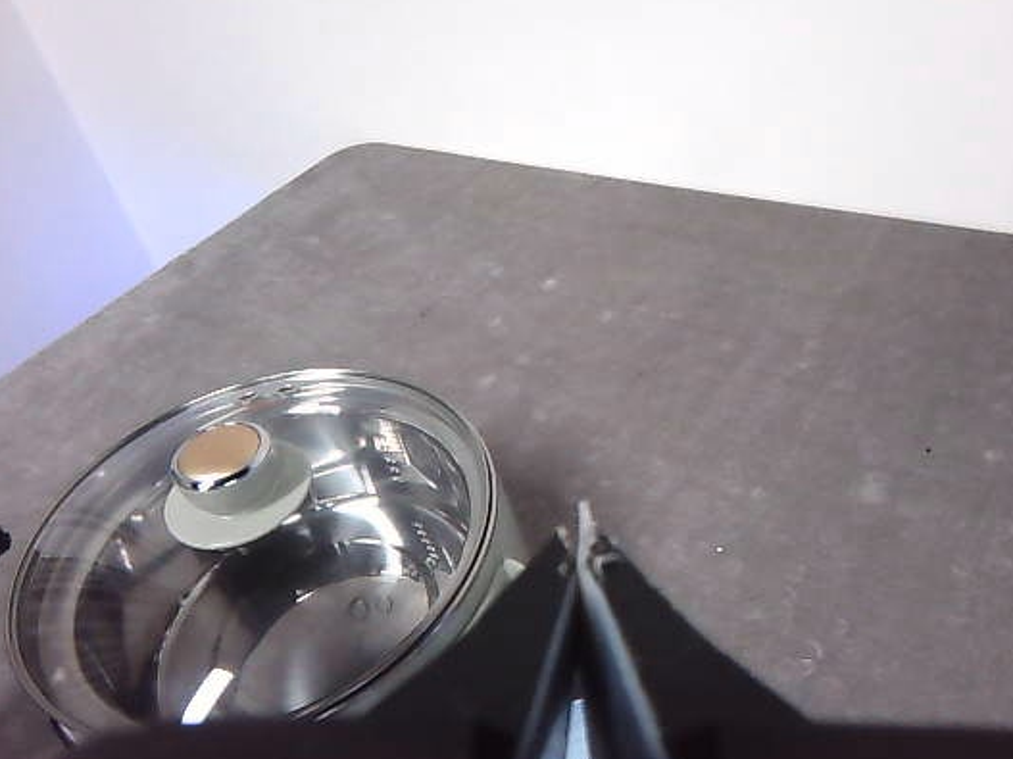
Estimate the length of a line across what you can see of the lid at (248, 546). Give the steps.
True size ~ 24.1 cm
Edge pixels: (21, 563), (489, 529)
Apparent size = sqrt((489 - 21)**2 + (563 - 529)**2) = 469 px
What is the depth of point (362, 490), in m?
0.56
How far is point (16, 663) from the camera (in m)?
0.41
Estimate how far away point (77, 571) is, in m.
0.46
